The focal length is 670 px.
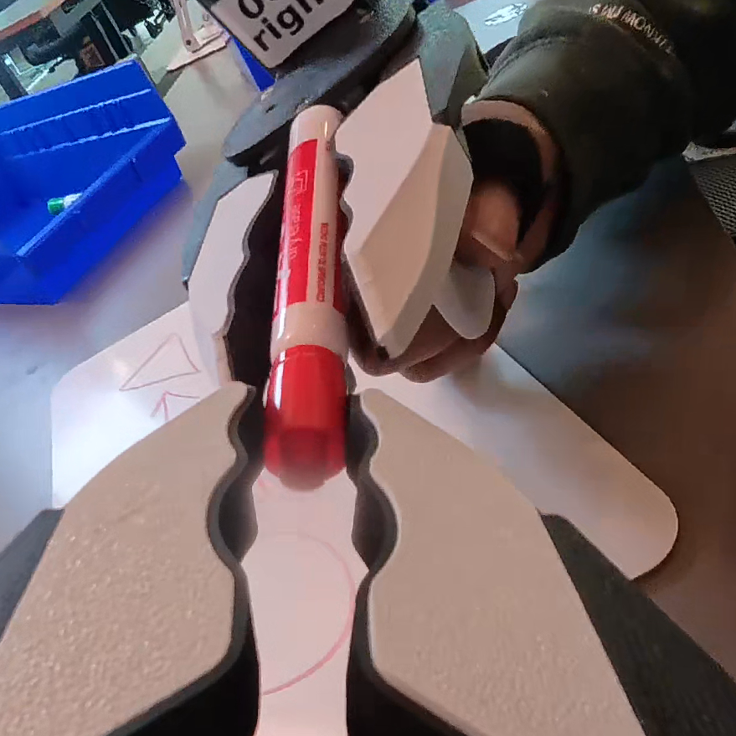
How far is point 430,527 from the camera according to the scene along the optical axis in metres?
0.091

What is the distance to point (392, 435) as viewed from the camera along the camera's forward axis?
4.39 inches

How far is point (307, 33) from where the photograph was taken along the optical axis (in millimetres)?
237

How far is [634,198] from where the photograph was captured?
0.359 m

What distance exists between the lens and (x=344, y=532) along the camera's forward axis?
25.9 centimetres

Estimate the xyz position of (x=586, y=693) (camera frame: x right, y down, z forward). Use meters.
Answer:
(0.022, 0.034, 0.069)

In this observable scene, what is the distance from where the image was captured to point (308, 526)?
0.877 ft

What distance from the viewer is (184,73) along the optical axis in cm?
109.6

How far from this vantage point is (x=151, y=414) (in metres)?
0.368

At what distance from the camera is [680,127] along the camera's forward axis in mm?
306
